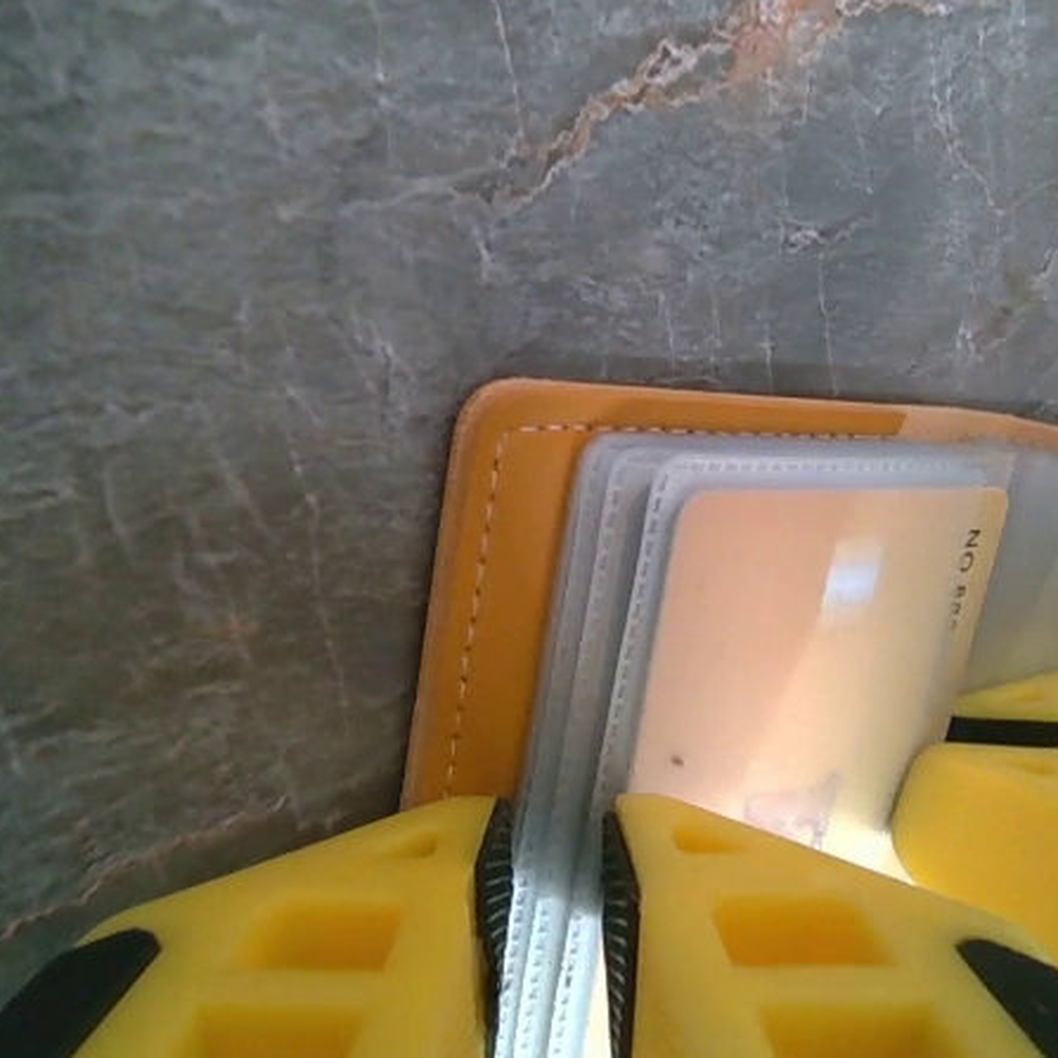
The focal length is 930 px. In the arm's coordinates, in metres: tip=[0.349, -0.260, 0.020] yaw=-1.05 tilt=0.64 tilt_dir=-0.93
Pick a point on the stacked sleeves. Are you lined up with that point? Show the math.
Stacked sleeves: at (576, 633)
Spot straight below the gripper: (551, 836)
Offset right in the image ~ 0.004 m
Offset up in the image ~ 0.022 m
Image right, in the arm's axes = (cos(yaw), sin(yaw)) = (cos(-1.05), sin(-1.05)) = (0.498, -0.867)
Image up, in the arm's axes = (-sin(yaw), cos(yaw)) = (0.867, 0.498)
Move = offset right * image right + offset up * image up = 0.004 * (0.498, -0.867) + 0.022 * (0.867, 0.498) = (0.021, 0.007) m
Goal = tip + move = (0.349, -0.260) + (0.021, 0.007) = (0.370, -0.253) m
Length of the move = sqrt(0.021**2 + 0.007**2) = 0.022 m
Lined up (within 0.02 m)? 0.022 >= 0.02, so no
